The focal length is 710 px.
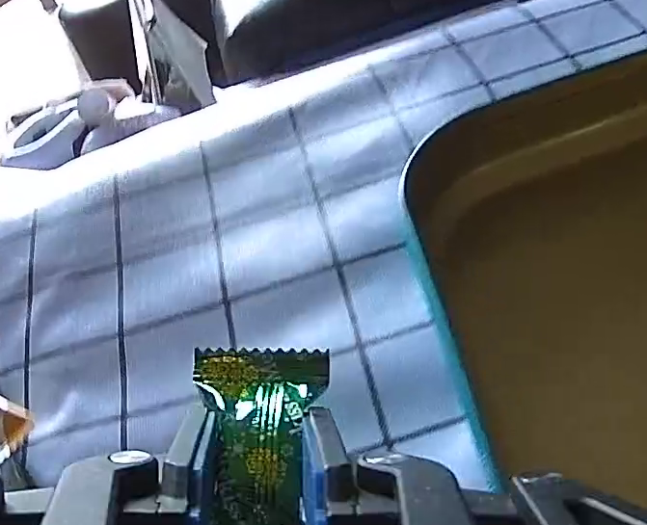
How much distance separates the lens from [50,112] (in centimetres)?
76.8

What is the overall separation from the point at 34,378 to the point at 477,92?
8.17 inches

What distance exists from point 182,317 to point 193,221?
4.6 cm

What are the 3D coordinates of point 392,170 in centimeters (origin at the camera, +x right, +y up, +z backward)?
(2.6, 3.5, -27.1)

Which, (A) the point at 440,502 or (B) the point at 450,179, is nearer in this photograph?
(A) the point at 440,502

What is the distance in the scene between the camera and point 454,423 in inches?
7.78

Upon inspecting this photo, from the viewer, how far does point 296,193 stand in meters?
0.276

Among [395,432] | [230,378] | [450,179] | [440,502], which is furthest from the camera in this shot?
[450,179]

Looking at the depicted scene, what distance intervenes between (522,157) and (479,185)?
0.018 m

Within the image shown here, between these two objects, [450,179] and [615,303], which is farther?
[450,179]

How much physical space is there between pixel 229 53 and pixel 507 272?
35.56 inches

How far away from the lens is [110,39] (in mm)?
1556

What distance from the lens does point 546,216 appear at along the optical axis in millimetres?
234

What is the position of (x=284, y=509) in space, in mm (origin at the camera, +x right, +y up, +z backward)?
(-6, -43, -121)

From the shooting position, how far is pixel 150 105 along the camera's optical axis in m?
0.727

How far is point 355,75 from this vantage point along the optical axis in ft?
1.034

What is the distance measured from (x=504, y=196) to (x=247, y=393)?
0.145 meters

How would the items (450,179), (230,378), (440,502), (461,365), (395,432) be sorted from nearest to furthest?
(440,502) → (230,378) → (461,365) → (395,432) → (450,179)

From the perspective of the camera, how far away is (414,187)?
223 millimetres

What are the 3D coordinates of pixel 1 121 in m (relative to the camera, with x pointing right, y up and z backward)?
(-1.024, 0.453, -2.117)

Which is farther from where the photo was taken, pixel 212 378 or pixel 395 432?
pixel 395 432

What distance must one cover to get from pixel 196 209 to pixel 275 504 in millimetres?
181

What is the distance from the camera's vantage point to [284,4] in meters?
1.019
